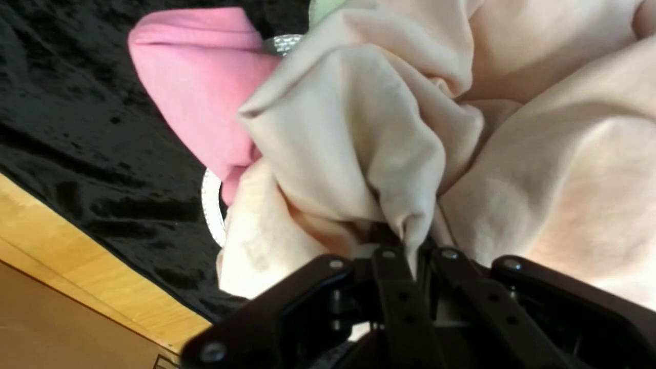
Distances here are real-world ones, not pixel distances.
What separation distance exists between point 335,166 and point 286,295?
0.059m

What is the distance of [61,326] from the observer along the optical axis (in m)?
0.399

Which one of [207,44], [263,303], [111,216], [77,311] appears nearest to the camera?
[263,303]

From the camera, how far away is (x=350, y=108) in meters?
0.148

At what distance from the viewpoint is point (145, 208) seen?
33.3cm

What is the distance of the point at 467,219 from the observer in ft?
0.514

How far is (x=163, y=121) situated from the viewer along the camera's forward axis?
27.9 centimetres

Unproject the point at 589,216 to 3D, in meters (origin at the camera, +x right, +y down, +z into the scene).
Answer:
(0.109, 0.012, 0.158)

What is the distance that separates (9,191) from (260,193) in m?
0.297

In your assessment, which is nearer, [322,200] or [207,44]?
[322,200]

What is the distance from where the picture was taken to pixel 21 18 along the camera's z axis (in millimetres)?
236

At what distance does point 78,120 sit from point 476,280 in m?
0.299

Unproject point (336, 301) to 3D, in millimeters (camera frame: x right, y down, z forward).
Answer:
(2, 36, 118)

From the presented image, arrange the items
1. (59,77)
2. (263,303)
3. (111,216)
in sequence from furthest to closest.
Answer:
(111,216)
(59,77)
(263,303)

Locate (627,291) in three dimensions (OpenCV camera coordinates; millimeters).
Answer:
(124, 44, 157)

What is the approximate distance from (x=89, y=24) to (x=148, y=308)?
31.5 cm

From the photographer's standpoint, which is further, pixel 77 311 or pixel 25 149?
pixel 77 311

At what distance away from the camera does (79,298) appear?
42.2 centimetres

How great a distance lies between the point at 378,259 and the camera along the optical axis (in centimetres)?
12.4

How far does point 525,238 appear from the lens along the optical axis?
153 mm

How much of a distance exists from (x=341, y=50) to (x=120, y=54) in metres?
0.183

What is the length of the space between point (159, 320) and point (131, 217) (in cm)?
17.0

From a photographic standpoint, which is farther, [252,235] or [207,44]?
[207,44]
